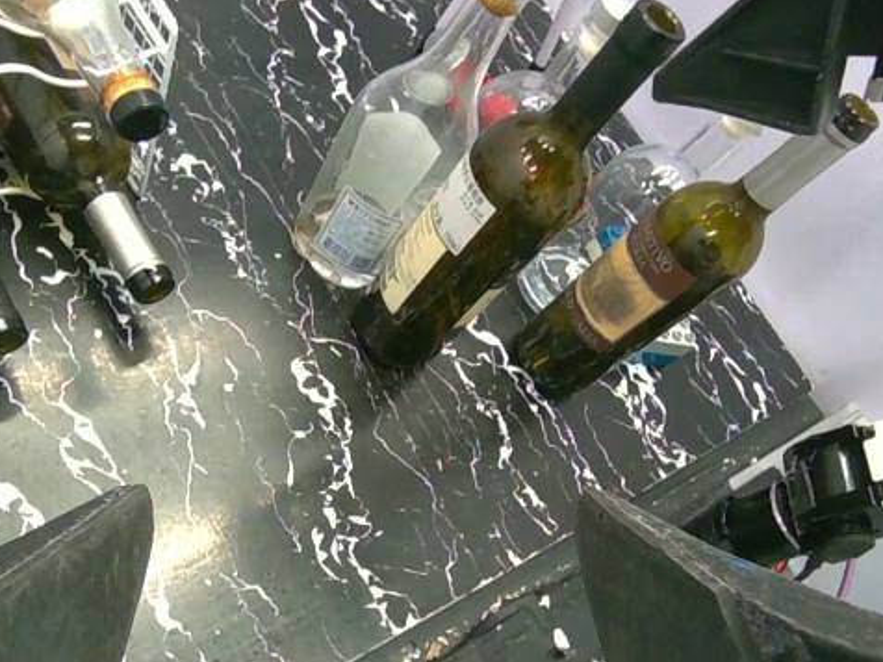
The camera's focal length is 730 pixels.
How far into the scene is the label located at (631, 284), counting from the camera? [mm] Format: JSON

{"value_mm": 505}

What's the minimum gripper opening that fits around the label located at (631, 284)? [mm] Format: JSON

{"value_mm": 55}

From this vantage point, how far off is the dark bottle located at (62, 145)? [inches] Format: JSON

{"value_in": 17.4}

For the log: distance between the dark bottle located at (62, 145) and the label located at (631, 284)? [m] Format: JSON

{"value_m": 0.384}

